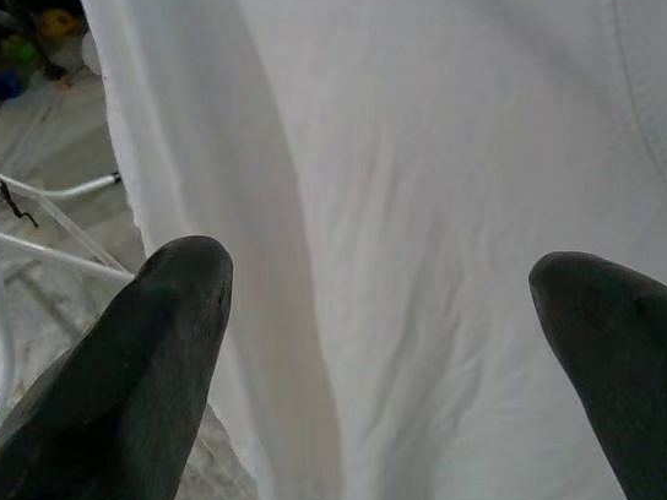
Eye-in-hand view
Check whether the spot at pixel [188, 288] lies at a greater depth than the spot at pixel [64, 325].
No
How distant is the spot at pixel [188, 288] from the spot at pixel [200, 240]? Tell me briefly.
About 2.3 centimeters, straight-line.
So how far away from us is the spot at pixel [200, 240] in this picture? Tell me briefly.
Looks like 10.2 centimeters.
